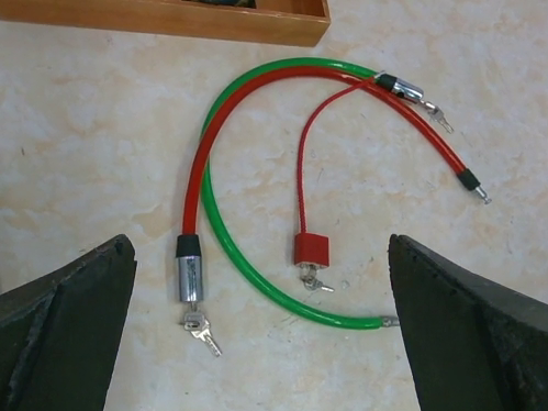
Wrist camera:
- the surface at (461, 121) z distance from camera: 57.4 cm
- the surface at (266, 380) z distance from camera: 39.3 cm
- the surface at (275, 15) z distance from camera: 46.1 cm
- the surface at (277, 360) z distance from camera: 40.1 cm
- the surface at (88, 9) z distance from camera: 41.0 cm
